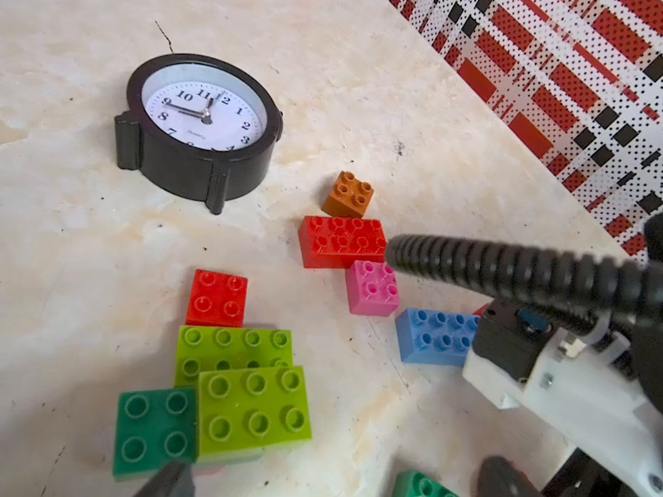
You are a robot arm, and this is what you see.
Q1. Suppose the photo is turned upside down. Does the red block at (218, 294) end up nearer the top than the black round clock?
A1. yes

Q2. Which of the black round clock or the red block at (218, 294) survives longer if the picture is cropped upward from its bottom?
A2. the black round clock

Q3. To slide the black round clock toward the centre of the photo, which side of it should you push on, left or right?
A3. left

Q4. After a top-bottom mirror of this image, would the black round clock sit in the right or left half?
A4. left

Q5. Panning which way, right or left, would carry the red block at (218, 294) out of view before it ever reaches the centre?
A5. right

